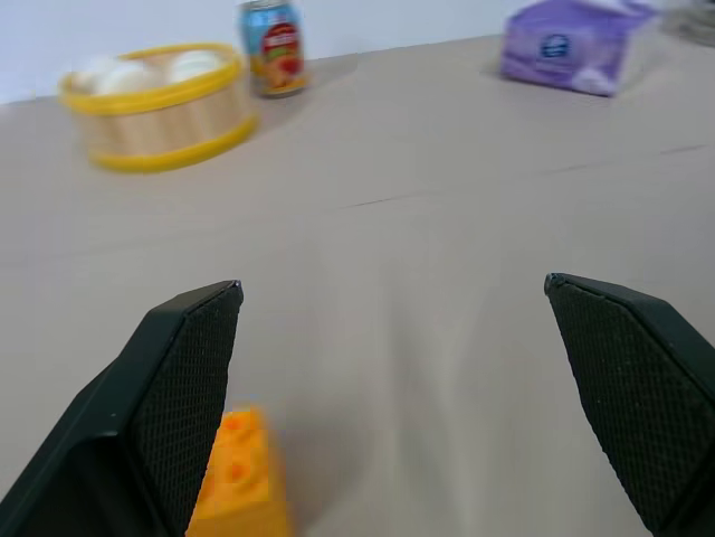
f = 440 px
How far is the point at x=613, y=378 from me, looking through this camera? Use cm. about 7.6 centimetres
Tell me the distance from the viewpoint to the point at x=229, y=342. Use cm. about 9.3 centimetres
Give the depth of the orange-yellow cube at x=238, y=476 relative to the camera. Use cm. about 13.7 centimetres
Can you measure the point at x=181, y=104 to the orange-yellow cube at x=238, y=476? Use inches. about 13.2 inches
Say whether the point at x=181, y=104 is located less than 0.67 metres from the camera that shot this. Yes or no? yes
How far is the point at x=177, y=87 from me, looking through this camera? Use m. about 0.366 metres
